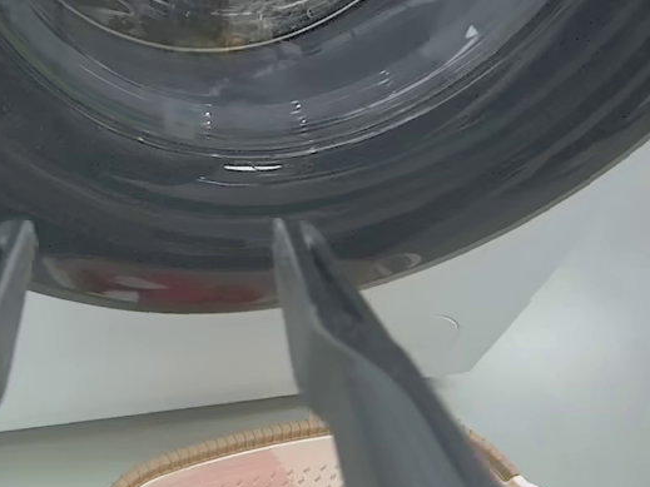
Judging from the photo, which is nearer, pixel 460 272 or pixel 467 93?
pixel 467 93

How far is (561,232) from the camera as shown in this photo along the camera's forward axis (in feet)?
1.66

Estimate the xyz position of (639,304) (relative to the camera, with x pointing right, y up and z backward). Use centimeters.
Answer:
(39.7, -7.8, -92.8)

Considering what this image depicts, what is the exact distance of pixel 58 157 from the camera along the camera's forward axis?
0.28 metres

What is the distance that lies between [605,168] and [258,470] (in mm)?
295

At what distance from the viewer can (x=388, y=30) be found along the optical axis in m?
0.35

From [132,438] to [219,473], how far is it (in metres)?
0.13

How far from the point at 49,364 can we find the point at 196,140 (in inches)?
8.93

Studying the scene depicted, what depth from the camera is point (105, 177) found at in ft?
1.00

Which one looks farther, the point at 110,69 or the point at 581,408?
the point at 581,408

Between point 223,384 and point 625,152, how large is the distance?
34.5 centimetres

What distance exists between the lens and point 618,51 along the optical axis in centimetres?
34.9

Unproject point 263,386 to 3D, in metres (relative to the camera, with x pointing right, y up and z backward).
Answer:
(-0.056, -0.130, -0.569)

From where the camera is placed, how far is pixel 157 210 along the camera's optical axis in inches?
12.79

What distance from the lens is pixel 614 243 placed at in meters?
1.01

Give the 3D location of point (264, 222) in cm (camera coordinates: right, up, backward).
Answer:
(-3.4, 1.2, -35.1)

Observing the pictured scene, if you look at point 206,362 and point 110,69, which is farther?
point 206,362

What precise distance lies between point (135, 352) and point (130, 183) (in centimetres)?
19.6

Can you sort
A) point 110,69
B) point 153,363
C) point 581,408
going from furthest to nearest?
point 581,408
point 153,363
point 110,69

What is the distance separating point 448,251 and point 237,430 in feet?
0.91

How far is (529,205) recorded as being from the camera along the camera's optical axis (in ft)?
1.31

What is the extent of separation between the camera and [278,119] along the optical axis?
0.34 m

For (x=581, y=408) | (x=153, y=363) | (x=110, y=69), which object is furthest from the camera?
(x=581, y=408)
